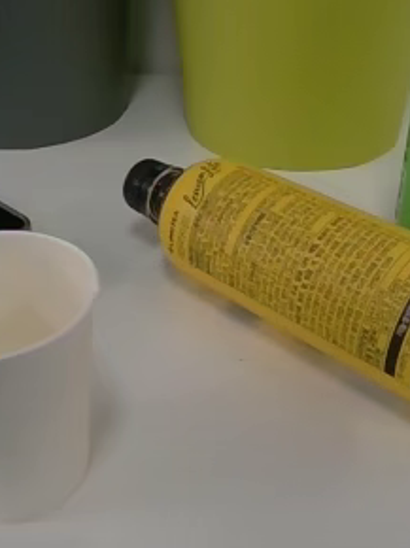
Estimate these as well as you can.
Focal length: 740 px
Input: Say which is more distant from the camera: the yellow bottle @ <329, 278> or point <276, 8>. Reply in plain English.
Output: In this photo, of the yellow bottle @ <329, 278> and point <276, 8>, the more distant one is point <276, 8>.
Input: Find the distance between point <259, 17> and the camera. (Unit: centimeters) Reply in plain English.
Output: Seen from the camera, point <259, 17> lies at a depth of 43.6 cm.
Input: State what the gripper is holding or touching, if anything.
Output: nothing that can be seen
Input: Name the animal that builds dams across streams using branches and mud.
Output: beaver
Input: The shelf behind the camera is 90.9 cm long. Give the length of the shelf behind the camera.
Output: 90.9 cm
Input: Given 20 cm, is point <339, 225> nearer the camera than that?
Output: no
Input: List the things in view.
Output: yellow bottle, white cup, dark gray bin, yellow-green bin, partial green object, partial black object
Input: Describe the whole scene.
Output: A yellow bottle with a black cap lies on its side on a white surface, with a white cup at the lower left. Behind them stand a dark gray bin and a yellow-green bin. Parts of a black object and a green object show at the left and right edges.
